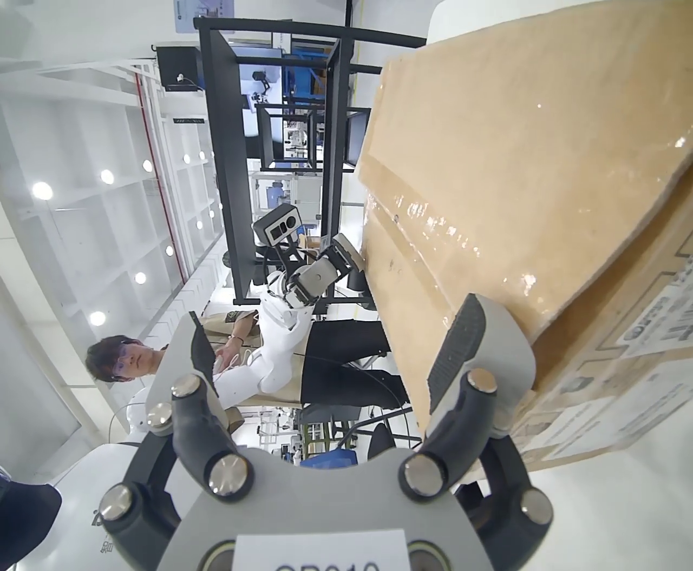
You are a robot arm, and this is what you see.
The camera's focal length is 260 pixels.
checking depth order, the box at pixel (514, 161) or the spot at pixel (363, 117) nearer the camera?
The box at pixel (514, 161).
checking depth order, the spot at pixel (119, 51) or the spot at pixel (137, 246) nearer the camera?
The spot at pixel (119, 51).
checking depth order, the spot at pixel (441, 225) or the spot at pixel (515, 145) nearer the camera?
The spot at pixel (515, 145).
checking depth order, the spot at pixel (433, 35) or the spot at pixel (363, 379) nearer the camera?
The spot at pixel (433, 35).
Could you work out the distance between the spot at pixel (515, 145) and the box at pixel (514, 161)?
Around 0.006 m.
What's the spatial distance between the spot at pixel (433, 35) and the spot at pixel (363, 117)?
Around 1.189 m.
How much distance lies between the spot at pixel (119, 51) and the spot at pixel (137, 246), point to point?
Around 2.953 m.
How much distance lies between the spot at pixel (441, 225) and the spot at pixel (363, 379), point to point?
Around 0.968 m.
